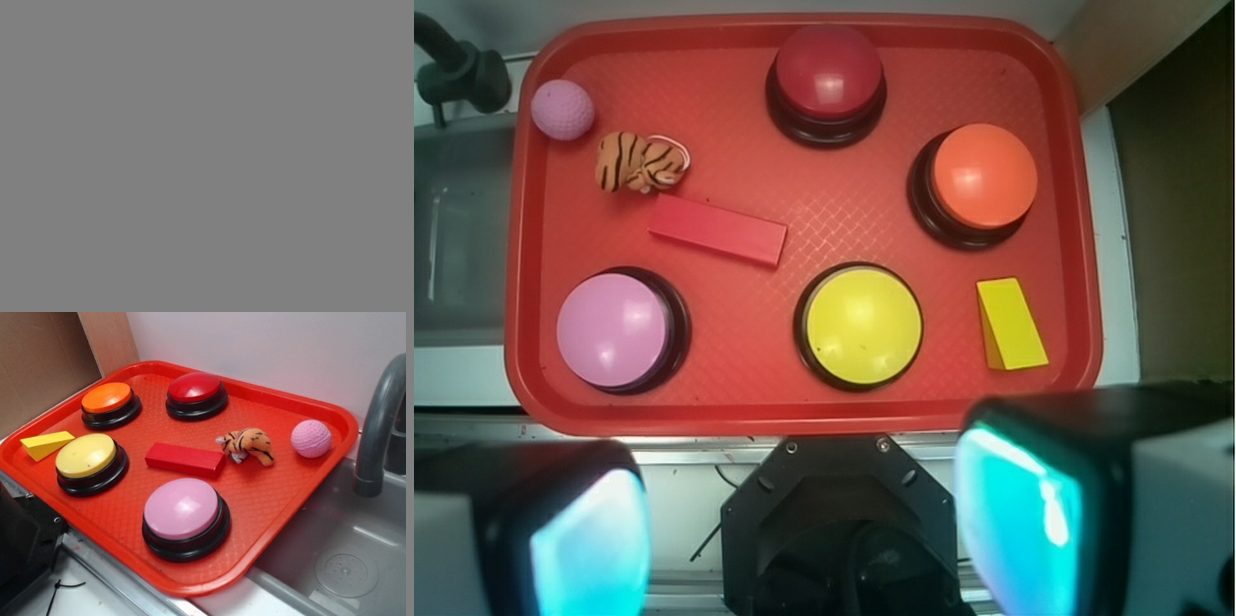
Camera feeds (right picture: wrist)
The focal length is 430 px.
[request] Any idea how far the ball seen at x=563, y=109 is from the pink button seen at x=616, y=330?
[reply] approximately 15.0 cm
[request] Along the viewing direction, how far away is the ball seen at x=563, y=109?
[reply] approximately 26.6 cm
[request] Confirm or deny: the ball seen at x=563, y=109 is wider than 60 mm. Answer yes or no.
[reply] no
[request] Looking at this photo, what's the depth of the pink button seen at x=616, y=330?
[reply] approximately 25.7 cm
